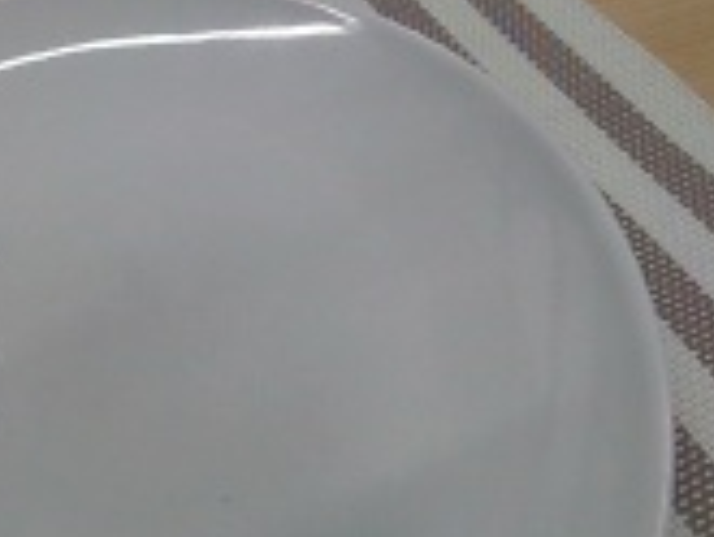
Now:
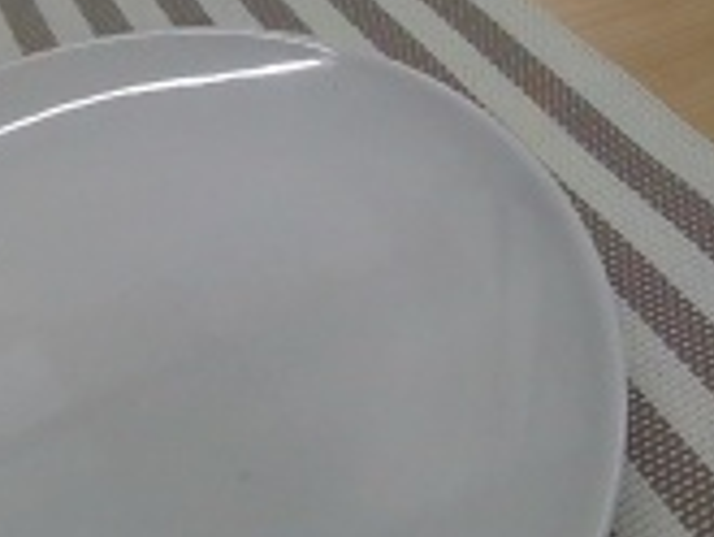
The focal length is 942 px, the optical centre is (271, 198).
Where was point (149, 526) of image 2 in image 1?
out of view
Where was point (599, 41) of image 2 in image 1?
[618, 15]
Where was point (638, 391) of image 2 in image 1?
[670, 413]
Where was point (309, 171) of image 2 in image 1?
[301, 144]
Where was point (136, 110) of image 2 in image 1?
[105, 65]
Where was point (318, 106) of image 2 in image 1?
[313, 71]
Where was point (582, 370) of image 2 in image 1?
[618, 392]
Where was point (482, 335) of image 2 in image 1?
[499, 344]
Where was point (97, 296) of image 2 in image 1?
[56, 279]
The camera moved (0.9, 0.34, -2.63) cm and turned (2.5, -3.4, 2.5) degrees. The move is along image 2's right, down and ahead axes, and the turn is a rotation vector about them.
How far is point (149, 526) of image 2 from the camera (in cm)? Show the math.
Match in image 1: out of view, so can't triangulate
Estimated depth ≈ 17.3 cm
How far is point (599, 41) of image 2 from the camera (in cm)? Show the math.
Match in image 1: (618, 15)
Lens distortion: small
Without the rotation = (618, 15) rotated by (-2.5, 3.4, -2.5) degrees = (672, 37)
Parallax in x = 672 - 599 = 73 px
Pixels from centre = 672 - 271 = 401 px
Depth = (focal length × move right - pixels from centre × move ahead) / parallax = (942 × 0.9 - 401 × (-2.63)) / 73 = (847.8 - (-1054.63)) / 73 = 1902.43 / 73 = 26.1 cm
